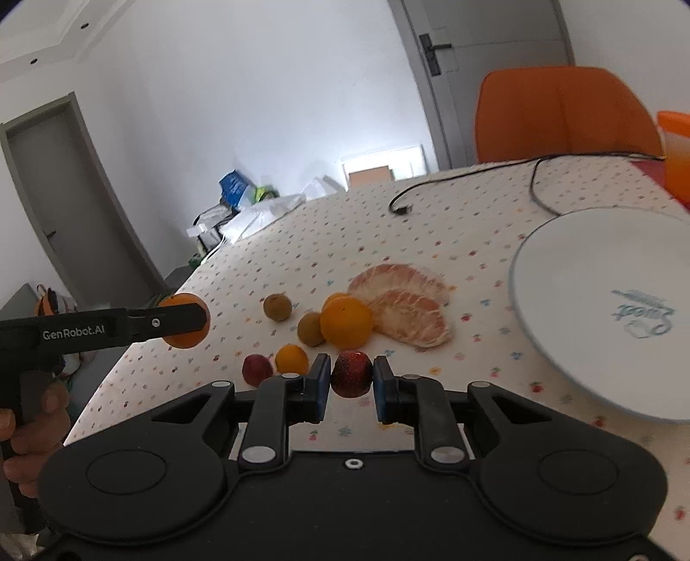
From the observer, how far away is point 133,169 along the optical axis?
2.070 metres

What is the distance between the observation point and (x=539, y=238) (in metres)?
0.210

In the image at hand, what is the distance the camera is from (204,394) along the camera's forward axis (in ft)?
0.262

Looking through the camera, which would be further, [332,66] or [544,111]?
[332,66]

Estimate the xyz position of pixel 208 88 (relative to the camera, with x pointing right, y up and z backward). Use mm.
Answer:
(-916, 1233, -1596)

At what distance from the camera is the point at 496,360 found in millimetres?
185

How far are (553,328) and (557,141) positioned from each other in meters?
0.630

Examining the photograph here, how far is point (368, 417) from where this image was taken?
0.603 feet

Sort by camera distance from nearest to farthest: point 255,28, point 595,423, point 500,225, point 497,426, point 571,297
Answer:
point 497,426, point 595,423, point 571,297, point 500,225, point 255,28

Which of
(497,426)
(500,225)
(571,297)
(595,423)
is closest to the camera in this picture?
(497,426)

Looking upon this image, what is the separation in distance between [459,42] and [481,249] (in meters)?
1.513

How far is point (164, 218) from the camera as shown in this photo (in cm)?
229.9

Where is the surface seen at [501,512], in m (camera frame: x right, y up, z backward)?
(0.024, -0.037, -0.038)

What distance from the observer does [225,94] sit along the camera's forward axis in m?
1.614

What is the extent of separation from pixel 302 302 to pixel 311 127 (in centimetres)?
163.9

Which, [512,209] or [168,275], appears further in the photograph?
[168,275]

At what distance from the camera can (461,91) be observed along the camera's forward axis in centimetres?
134.5

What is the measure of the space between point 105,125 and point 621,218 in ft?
10.271

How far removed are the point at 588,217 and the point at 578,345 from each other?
12.1 centimetres

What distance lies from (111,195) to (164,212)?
0.527m

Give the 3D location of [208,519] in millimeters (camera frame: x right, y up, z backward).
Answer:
(-24, -38, -37)

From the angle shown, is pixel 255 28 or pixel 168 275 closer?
pixel 255 28

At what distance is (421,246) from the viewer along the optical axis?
1.075ft
